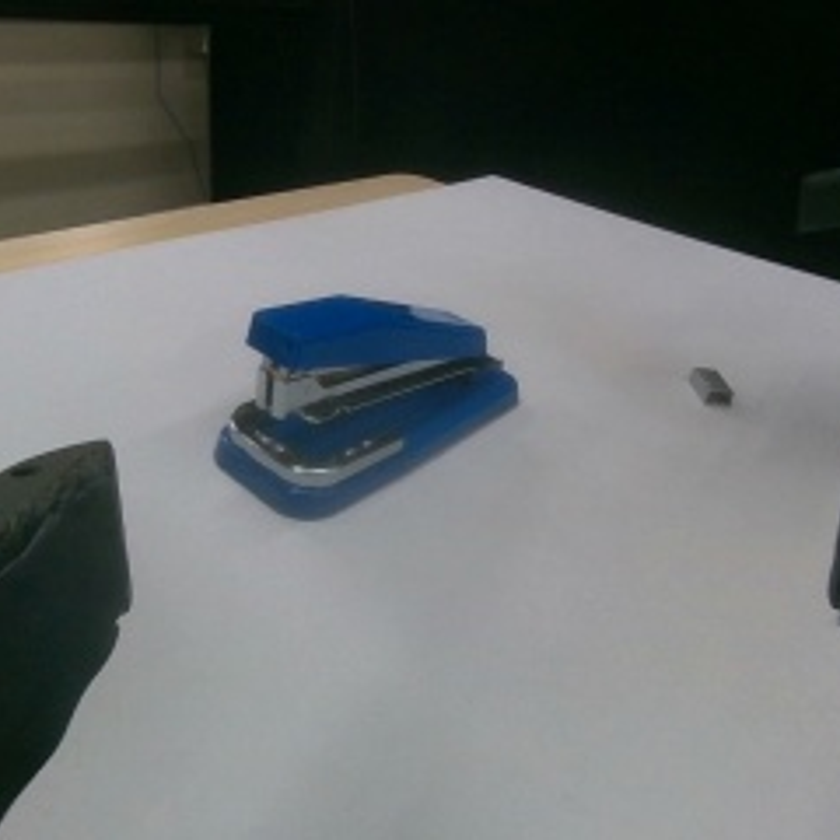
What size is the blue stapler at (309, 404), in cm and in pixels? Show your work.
True size ≈ 10.6 cm
Endpoints: (217, 460), (454, 318)
Size in the image = √((454 - 217)² + (460 - 318)²) = 276 px
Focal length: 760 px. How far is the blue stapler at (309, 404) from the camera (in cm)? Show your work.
Distance = focal length × true size / size in the image = 760 × 10.6 / 276 = 29.2 cm
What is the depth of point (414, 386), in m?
0.30
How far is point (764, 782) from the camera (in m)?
0.19
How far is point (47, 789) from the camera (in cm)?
16.9
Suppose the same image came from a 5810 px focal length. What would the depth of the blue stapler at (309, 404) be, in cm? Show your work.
Distance = focal length × true size / size in the image = 5810 × 10.6 / 276 = 223.1 cm
